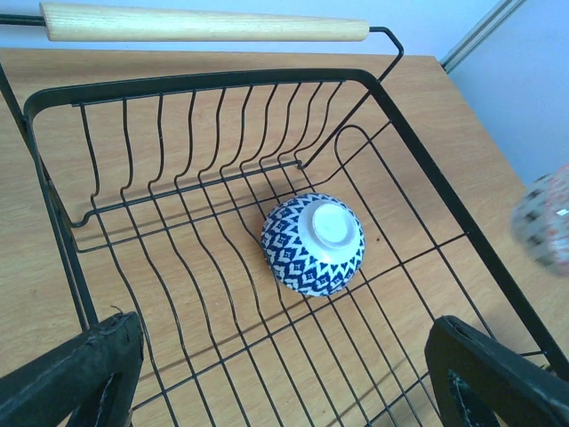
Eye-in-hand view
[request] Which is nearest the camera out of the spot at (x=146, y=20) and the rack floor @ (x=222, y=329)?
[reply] the spot at (x=146, y=20)
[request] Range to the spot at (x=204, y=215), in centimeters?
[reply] 38.1 centimeters
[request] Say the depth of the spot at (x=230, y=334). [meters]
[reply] 0.337 meters
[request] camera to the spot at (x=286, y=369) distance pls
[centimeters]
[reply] 34.1 centimeters
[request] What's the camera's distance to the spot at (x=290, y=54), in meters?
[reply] 0.572 meters
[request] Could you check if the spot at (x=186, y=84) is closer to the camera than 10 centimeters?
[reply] nope
